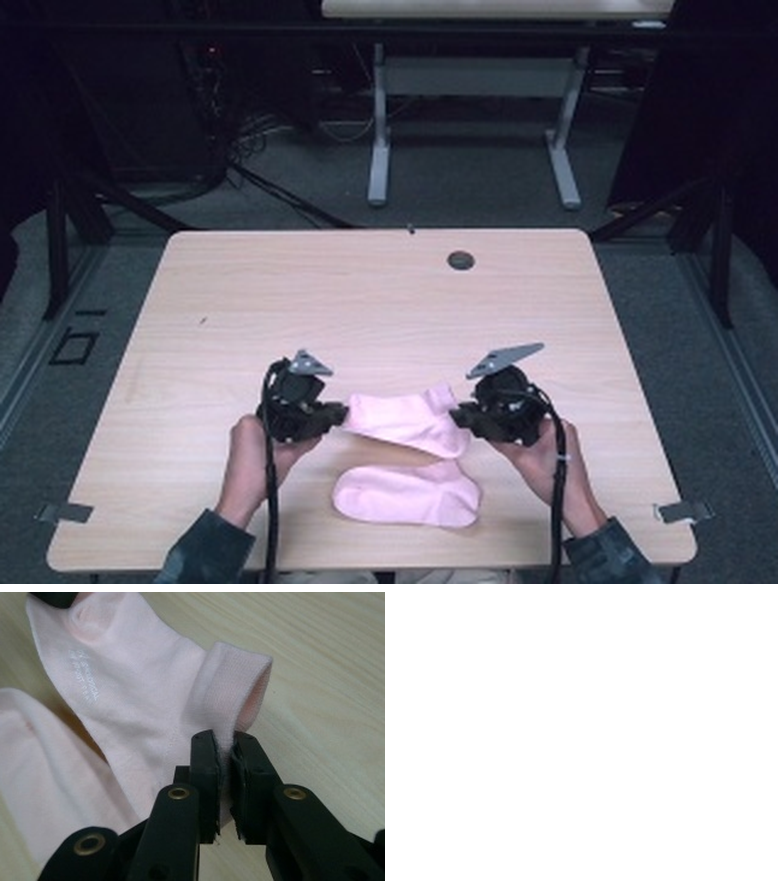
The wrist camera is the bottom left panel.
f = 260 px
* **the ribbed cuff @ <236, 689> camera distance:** 3.8 inches.
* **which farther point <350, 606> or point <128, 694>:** Point <350, 606>.
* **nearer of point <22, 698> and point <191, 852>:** Point <191, 852>.
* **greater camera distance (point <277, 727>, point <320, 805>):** Point <277, 727>.
